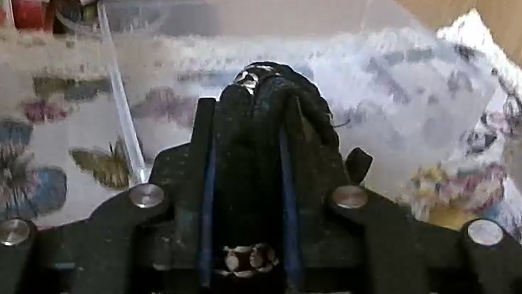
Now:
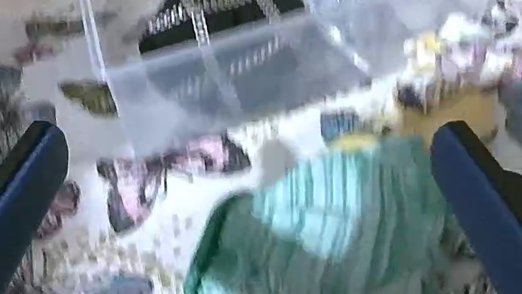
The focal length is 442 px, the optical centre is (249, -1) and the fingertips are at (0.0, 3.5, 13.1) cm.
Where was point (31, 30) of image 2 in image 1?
[39, 84]
